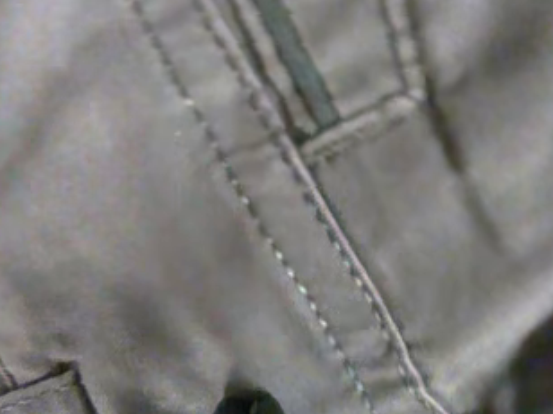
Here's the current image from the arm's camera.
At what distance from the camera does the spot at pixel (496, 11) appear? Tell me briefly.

Somewhere near 8.2 centimeters.

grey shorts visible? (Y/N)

Y.

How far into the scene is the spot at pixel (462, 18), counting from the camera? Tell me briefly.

Close to 8.3 centimeters.

